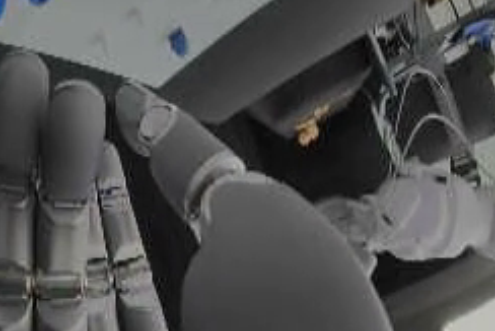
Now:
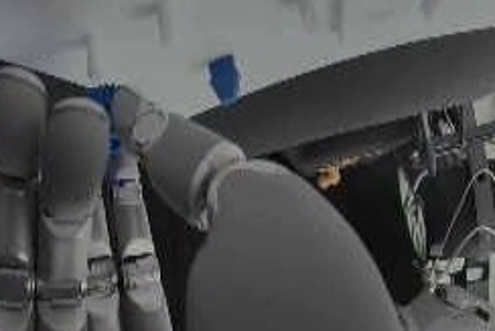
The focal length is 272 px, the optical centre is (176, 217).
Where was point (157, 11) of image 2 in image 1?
[135, 13]
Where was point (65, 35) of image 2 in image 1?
[89, 35]
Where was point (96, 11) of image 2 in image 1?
[105, 18]
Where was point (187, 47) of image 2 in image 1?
[155, 28]
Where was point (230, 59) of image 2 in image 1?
[180, 31]
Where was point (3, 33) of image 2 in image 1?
[58, 38]
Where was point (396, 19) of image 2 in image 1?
out of view
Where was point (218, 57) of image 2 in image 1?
[172, 31]
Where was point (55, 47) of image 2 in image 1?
[84, 43]
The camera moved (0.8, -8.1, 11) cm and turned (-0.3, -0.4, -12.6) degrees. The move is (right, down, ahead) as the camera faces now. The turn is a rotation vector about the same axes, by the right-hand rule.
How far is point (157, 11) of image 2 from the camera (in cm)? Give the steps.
Match in image 1: (135, 13)
Lens distortion: too large to triangulate
Depth by eye ≈ 12.1 cm
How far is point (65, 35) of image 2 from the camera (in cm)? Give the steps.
Match in image 1: (89, 35)
Lens distortion: too large to triangulate
Depth by eye ≈ 12.0 cm
